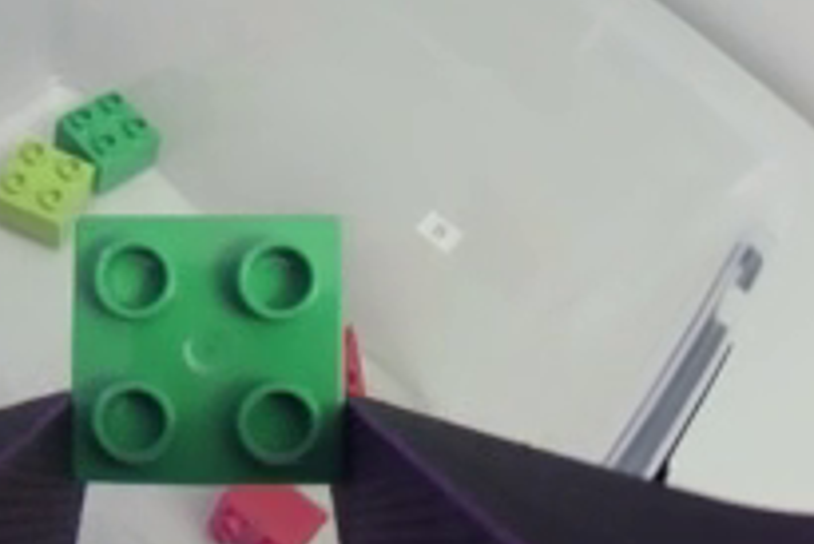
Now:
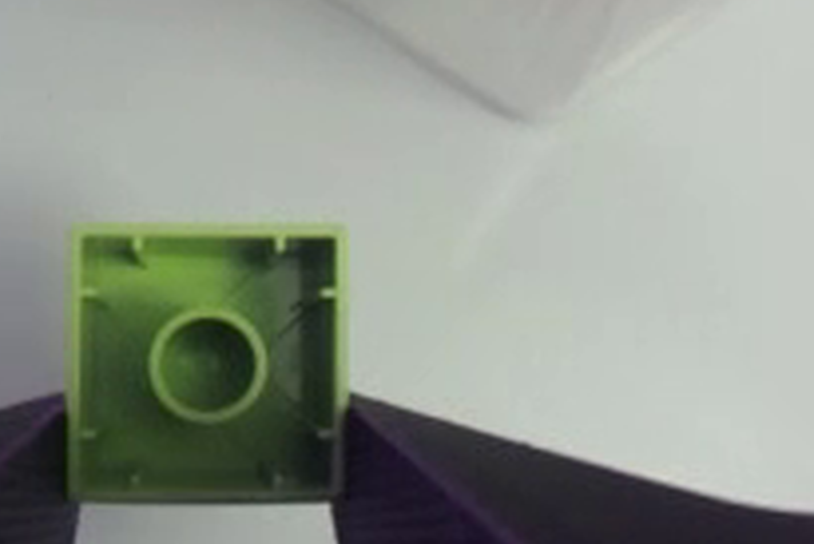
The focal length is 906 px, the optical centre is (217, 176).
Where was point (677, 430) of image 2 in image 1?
out of view
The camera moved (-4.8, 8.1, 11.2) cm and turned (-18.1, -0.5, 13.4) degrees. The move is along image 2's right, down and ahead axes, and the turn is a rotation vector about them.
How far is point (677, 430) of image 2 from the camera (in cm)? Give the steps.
Same point in image 1: out of view, so can't triangulate
Depth by eye ≈ 17.4 cm
